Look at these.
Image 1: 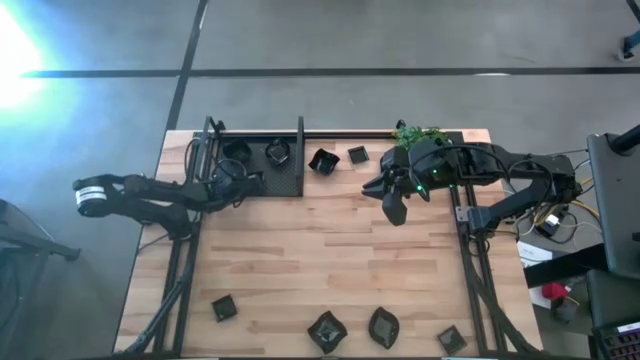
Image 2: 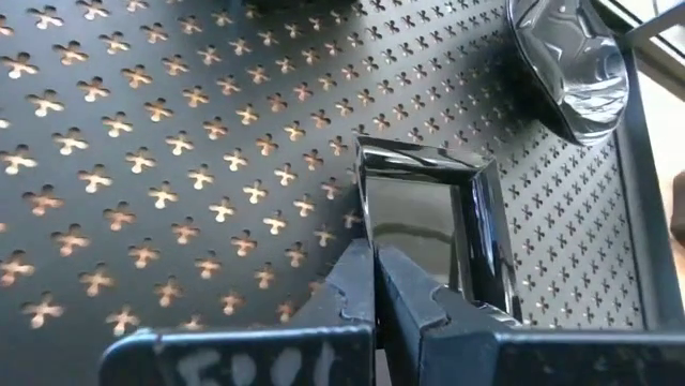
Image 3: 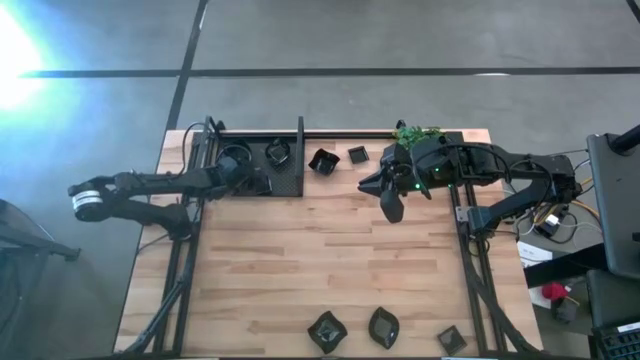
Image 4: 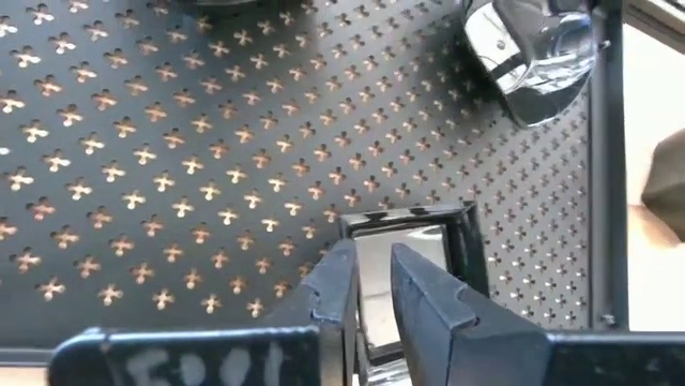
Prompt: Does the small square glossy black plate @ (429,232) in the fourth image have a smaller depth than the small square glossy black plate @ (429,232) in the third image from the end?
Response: No.

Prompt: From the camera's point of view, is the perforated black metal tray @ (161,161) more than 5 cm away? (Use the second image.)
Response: Yes.

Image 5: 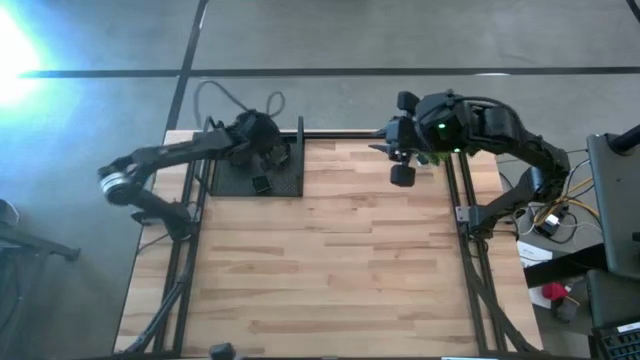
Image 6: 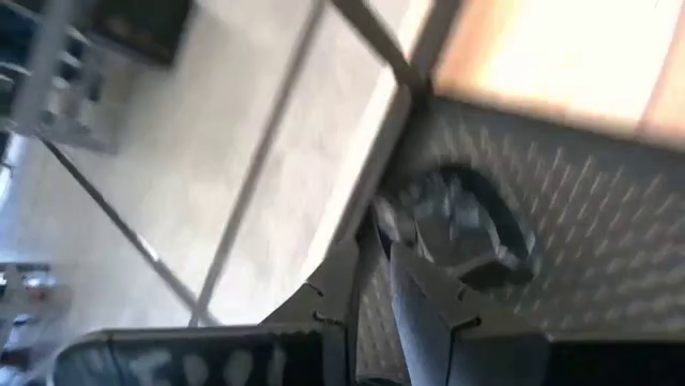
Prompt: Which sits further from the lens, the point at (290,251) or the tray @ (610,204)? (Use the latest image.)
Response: The point at (290,251).

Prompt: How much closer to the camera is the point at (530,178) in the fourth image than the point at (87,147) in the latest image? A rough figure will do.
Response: 222 cm.

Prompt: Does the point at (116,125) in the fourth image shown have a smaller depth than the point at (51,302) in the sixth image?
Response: Yes.

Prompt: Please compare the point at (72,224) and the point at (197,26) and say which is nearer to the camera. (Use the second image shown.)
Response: The point at (72,224).

